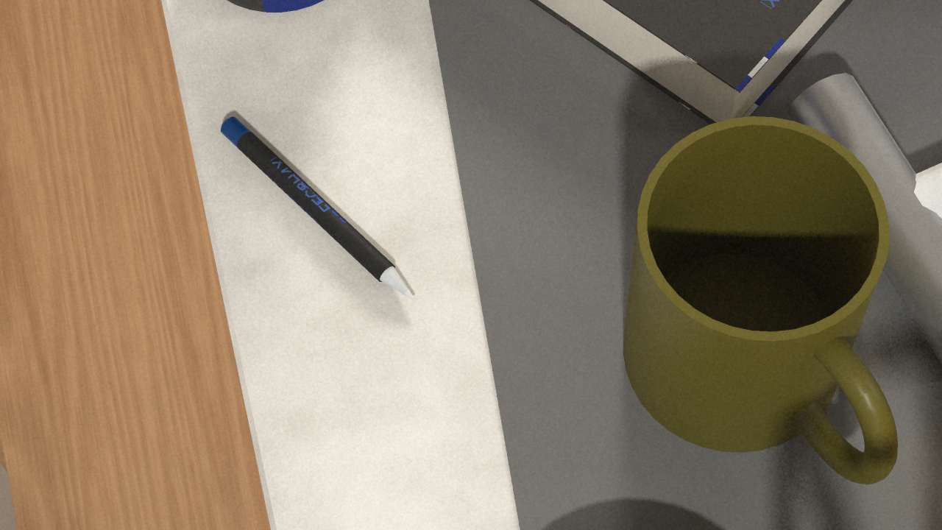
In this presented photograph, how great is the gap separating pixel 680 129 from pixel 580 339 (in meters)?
0.09

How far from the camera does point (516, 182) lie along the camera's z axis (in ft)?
2.28

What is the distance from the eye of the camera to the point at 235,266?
0.69 meters

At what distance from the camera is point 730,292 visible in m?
0.67

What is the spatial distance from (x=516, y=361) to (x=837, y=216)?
0.12 meters

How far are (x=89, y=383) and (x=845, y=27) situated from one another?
1018 millimetres

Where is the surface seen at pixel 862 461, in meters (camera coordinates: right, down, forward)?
(0.120, 0.060, 0.592)

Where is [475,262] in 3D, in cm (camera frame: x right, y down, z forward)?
(0.2, -0.1, 68.1)

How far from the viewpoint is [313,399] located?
0.66 meters

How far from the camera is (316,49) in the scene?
722mm

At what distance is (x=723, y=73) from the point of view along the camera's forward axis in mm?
673

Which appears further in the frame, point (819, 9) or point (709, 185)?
point (819, 9)

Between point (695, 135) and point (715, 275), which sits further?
point (715, 275)

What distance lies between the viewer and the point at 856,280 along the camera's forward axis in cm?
61.6

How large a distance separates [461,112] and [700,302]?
11.4cm

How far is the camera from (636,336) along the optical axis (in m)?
0.62

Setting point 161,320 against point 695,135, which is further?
point 161,320
